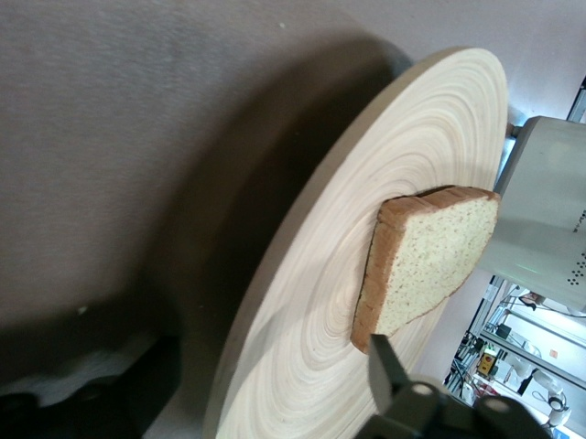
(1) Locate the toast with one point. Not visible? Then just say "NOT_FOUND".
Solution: (430, 256)
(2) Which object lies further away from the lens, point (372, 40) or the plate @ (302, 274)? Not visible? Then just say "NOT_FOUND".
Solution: Point (372, 40).
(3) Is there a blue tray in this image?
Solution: No.
